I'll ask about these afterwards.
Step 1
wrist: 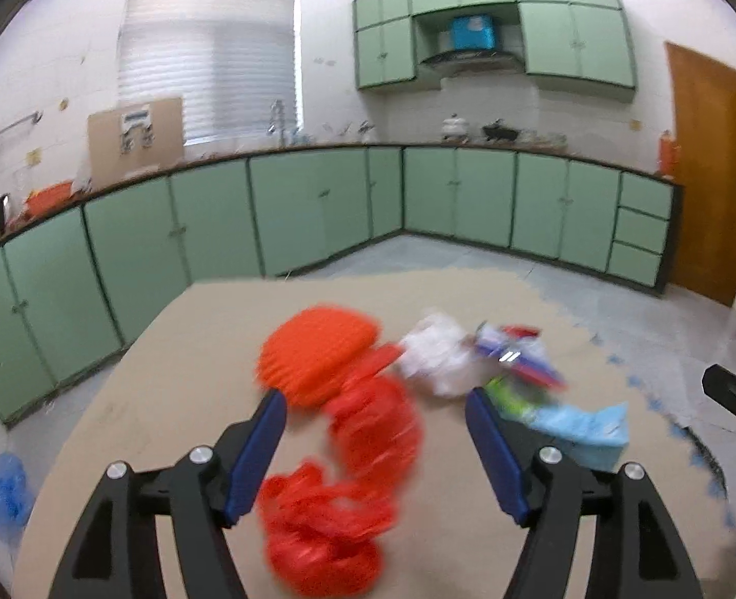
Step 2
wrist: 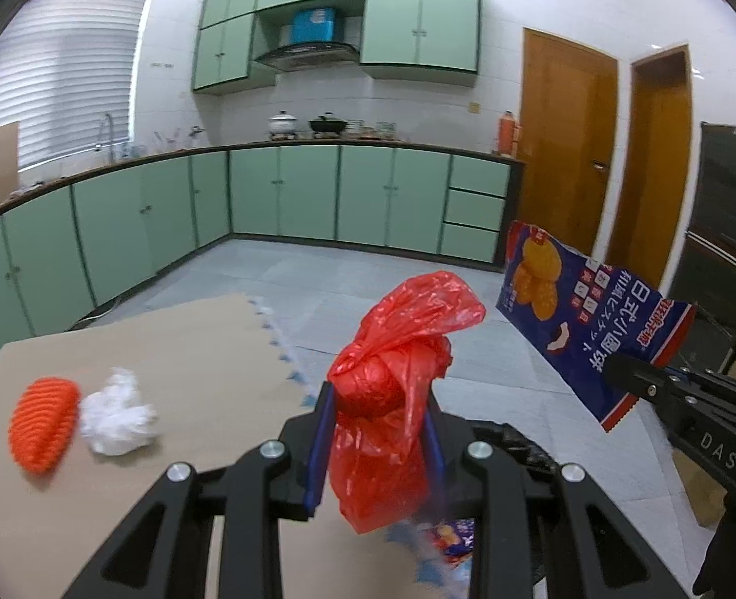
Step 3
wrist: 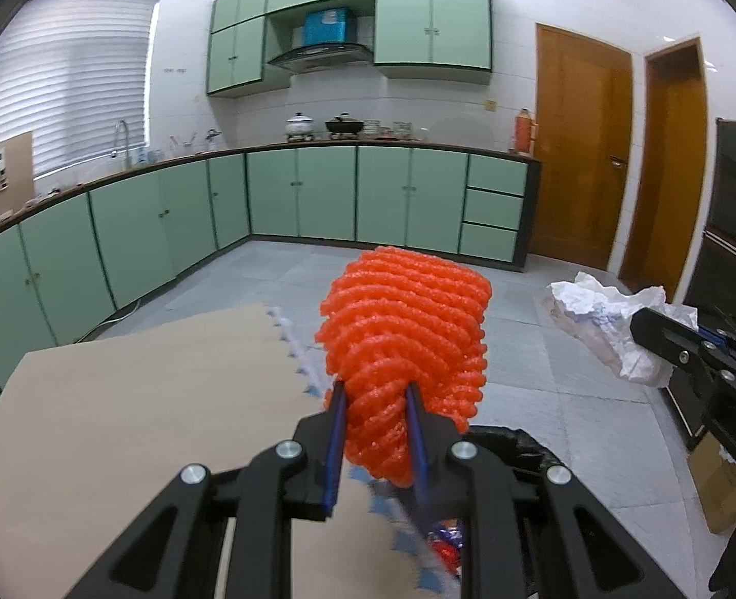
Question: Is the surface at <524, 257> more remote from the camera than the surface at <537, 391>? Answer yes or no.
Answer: Yes

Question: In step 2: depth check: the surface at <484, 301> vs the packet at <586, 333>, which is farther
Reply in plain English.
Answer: Between the surface at <484, 301> and the packet at <586, 333>, the more distant from the lens is the surface at <484, 301>.

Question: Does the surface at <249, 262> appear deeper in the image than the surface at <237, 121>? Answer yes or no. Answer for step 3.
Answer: No

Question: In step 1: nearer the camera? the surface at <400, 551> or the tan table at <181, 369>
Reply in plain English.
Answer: Looking at the surface at <400, 551> and the tan table at <181, 369>, what sits nearer the lens is the surface at <400, 551>.

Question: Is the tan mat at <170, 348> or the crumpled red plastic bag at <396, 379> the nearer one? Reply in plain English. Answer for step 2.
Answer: Depth-wise, of the tan mat at <170, 348> and the crumpled red plastic bag at <396, 379>, the nearer is the crumpled red plastic bag.

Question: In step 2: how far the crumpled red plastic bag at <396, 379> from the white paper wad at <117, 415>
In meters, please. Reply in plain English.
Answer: The 3D distance between the crumpled red plastic bag at <396, 379> and the white paper wad at <117, 415> comes to 0.255 meters.

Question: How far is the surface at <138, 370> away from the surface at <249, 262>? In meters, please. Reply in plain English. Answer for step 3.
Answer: A straight line from the surface at <138, 370> to the surface at <249, 262> would be 1.872 meters long.

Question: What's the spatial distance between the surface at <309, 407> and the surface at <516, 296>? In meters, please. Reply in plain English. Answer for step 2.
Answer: The real-world distance between the surface at <309, 407> and the surface at <516, 296> is approximately 0.198 meters.

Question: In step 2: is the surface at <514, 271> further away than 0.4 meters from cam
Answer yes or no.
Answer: No

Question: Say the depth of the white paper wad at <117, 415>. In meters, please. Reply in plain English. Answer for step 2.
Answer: The distance from the camera to the white paper wad at <117, 415> is 0.195 meters.

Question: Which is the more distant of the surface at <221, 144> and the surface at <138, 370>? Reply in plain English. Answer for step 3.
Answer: Between the surface at <138, 370> and the surface at <221, 144>, the one that lies farther from the camera is the surface at <221, 144>.

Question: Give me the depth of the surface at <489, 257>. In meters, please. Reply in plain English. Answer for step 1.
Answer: The surface at <489, 257> has a depth from the camera of 2.091 meters.

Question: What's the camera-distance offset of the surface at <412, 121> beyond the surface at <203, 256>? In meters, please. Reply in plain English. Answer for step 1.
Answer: The depth gap between the surface at <203, 256> and the farther surface at <412, 121> is 1.320 meters.

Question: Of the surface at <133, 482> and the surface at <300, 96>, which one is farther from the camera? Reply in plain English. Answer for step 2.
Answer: Given the surface at <300, 96> and the surface at <133, 482>, the farther one from the lens is the surface at <300, 96>.

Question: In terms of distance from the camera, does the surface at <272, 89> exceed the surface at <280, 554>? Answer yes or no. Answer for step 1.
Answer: Yes

